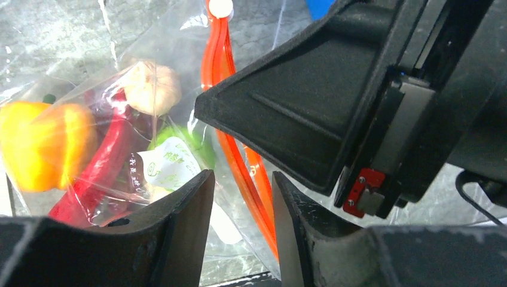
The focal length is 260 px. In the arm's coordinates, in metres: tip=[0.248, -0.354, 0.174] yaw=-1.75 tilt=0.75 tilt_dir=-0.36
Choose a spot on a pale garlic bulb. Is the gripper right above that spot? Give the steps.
Pale garlic bulb: pixel (150, 81)
Where the gripper would land: (226, 138)
Offset right in the image ≈ -0.070 m
Offset up in the image ≈ 0.061 m
Image right, in the arm's axes = (cos(yaw), sin(yaw)) = (cos(-1.75), sin(-1.75)) = (-0.178, -0.984)
Image up, in the arm's axes = (-sin(yaw), cos(yaw)) = (0.984, -0.178)
Move = offset right · image right + offset up · image up = -0.070 · (-0.178, -0.984) + 0.061 · (0.984, -0.178) = (0.072, 0.058) m
New position = tip + move = (0.248, -0.354) + (0.072, 0.058) = (0.320, -0.296) m
Distance to move = √(0.072² + 0.058²) = 0.092 m
Lined up (within 0.02 m)? 0.092 ≥ 0.02, so no
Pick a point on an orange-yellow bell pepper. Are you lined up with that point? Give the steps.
Orange-yellow bell pepper: pixel (48, 143)
Where the gripper would land: (226, 138)
Offset right in the image ≈ -0.153 m
Offset up in the image ≈ 0.008 m
Image right, in the arm's axes = (cos(yaw), sin(yaw)) = (cos(-1.75), sin(-1.75)) = (-0.178, -0.984)
Image up, in the arm's axes = (-sin(yaw), cos(yaw)) = (0.984, -0.178)
Move = offset right · image right + offset up · image up = -0.153 · (-0.178, -0.984) + 0.008 · (0.984, -0.178) = (0.035, 0.149) m
New position = tip + move = (0.248, -0.354) + (0.035, 0.149) = (0.283, -0.205) m
Distance to move = √(0.035² + 0.149²) = 0.153 m
Lined up (within 0.02 m)? 0.153 ≥ 0.02, so no
